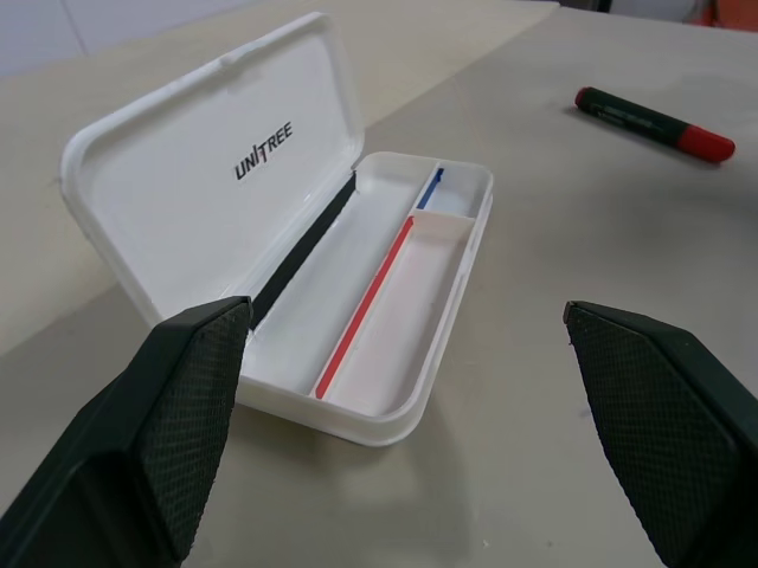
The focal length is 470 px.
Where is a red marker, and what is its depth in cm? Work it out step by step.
Pixel: (704, 144)
Edges: (577, 94), (731, 155)
Size in the image = sqrt((731 - 577)^2 + (155 - 94)^2) = 166 px
Physical size ≈ 13.6 cm
Distance from the camera = focal length * physical size / size in the image = 470 * 13.6 / 166 = 38.5 cm
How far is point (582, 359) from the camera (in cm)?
9.8
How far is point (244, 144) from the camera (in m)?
0.198
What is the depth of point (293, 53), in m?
0.221
